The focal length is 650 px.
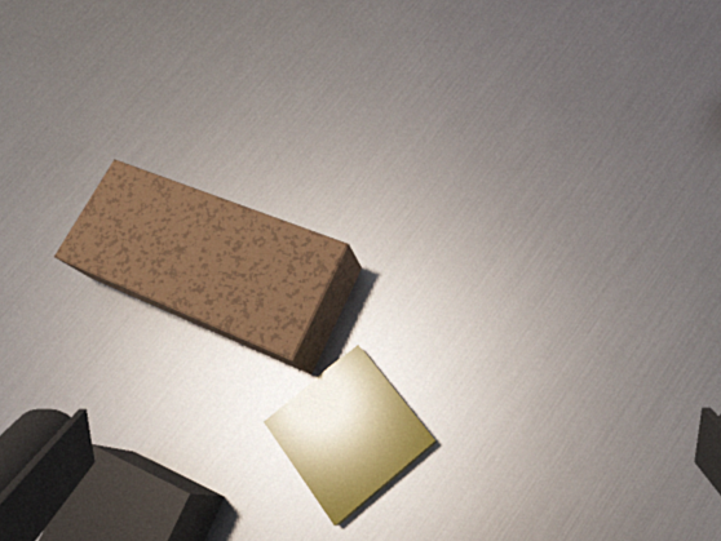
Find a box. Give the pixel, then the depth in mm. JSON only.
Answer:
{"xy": [213, 262], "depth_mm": 258}

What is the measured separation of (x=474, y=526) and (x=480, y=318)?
0.253ft

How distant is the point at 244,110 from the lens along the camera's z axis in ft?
1.04

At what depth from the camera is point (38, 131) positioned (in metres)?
0.34

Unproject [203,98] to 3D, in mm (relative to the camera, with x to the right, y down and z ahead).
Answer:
(-79, -86, 324)

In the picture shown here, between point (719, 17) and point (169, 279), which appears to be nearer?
point (169, 279)

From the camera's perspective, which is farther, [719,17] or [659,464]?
[719,17]

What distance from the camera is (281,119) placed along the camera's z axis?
12.24 inches

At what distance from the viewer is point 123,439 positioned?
0.27 meters

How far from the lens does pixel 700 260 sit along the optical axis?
0.816 ft

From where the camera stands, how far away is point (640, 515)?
0.731 feet

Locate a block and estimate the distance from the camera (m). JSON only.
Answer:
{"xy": [131, 517], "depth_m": 0.225}

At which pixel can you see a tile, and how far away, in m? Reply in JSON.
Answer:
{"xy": [348, 434], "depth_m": 0.245}

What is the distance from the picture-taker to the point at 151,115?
327mm

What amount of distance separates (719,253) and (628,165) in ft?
0.17

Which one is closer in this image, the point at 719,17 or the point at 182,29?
the point at 719,17

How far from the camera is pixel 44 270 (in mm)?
307

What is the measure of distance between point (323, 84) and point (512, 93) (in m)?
0.09

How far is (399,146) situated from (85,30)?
0.20m

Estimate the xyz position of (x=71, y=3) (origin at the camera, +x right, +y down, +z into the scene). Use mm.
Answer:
(-164, -152, 367)
